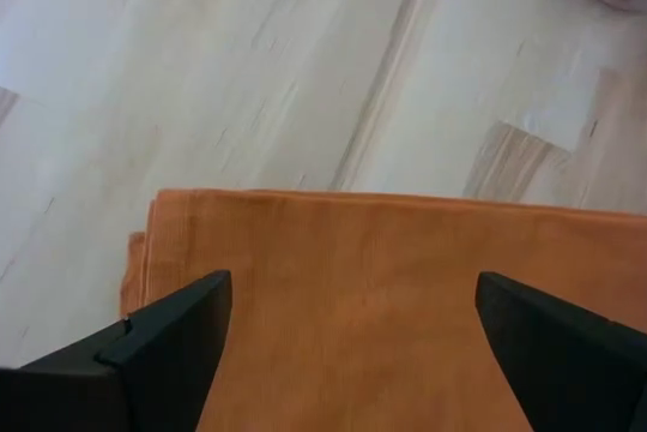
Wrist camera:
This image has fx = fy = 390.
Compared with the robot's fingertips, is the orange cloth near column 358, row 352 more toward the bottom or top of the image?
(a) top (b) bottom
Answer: b
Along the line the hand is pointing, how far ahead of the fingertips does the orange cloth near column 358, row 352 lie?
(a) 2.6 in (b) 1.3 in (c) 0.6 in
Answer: b
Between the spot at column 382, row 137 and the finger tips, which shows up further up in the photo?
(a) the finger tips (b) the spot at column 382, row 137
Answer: b
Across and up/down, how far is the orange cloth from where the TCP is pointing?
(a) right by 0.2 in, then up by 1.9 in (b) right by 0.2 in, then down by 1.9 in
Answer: b
